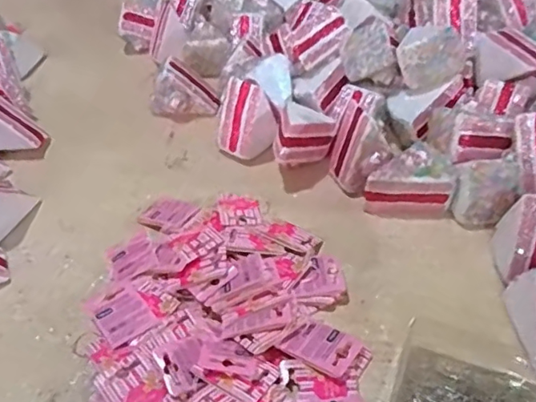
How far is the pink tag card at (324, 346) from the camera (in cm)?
45.0
